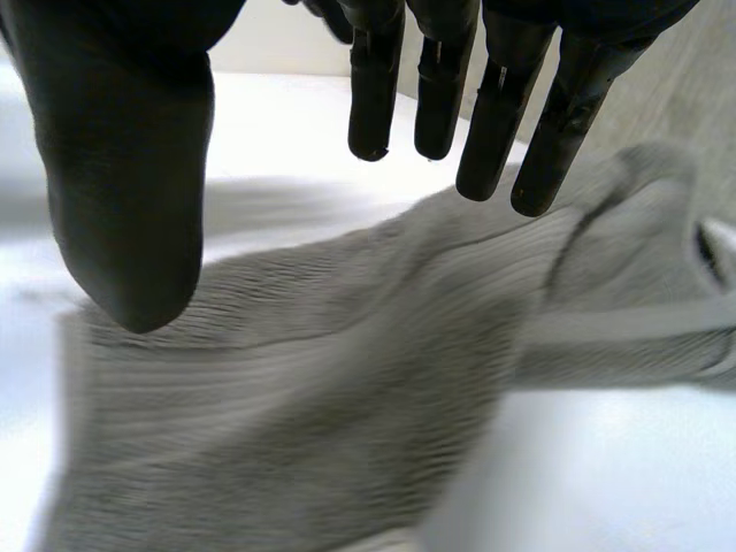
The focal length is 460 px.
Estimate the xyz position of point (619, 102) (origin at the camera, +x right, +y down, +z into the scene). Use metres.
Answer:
(0.346, -0.230, 0.609)

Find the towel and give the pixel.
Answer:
[321, 390]

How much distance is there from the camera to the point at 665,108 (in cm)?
57.3

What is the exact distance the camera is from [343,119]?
24.39 inches

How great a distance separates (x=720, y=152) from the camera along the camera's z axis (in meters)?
0.545

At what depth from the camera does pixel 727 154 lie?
54.1cm

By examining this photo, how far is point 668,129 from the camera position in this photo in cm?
57.6

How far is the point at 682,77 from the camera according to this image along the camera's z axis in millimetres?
552

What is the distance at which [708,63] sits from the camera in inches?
20.94

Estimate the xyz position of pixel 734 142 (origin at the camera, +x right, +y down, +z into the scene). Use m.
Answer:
(0.439, -0.155, 0.532)

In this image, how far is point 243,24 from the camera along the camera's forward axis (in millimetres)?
726
